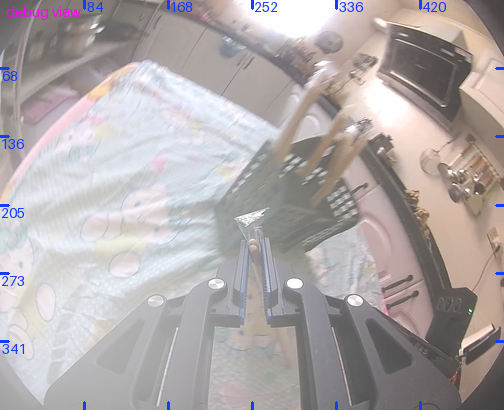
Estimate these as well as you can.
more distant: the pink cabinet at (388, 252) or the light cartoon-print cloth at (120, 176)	pink cabinet
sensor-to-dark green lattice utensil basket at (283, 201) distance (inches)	6.3
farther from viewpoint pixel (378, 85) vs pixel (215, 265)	pixel (378, 85)
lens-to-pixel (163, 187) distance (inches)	8.9
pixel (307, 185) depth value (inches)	10.6
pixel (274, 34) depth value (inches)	55.5
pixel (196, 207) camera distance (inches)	9.4
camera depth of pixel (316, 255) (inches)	13.2
